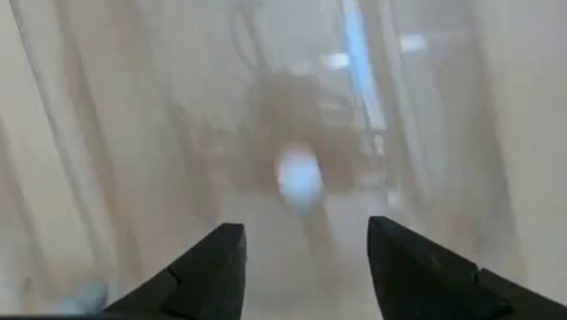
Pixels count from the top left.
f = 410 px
[request] What is the distance between the camera and pixel (60, 36)? No need to be exact.
[reply] The camera is separated from pixel (60, 36) by 19 centimeters.
[request] What is the distance between the camera and pixel (297, 180)? No need to be exact.
[reply] The camera is separated from pixel (297, 180) by 20 centimeters.
[request] What is the distance between the camera and pixel (241, 59)? No need to be exact.
[reply] The camera is separated from pixel (241, 59) by 19 centimeters.
[request] What is the distance between the camera and pixel (340, 291)? No need to be exact.
[reply] The camera is separated from pixel (340, 291) by 21 centimeters.
[request] What is the distance between the camera and pixel (525, 192)? No need to be exact.
[reply] The camera is separated from pixel (525, 192) by 20 centimeters.
[request] What is the distance between the camera and pixel (241, 132)? No need to be exact.
[reply] The camera is separated from pixel (241, 132) by 20 centimeters.
[request] Find the depth of pixel (50, 76). No need to be exact.
[reply] Pixel (50, 76) lies at roughly 19 centimeters from the camera.
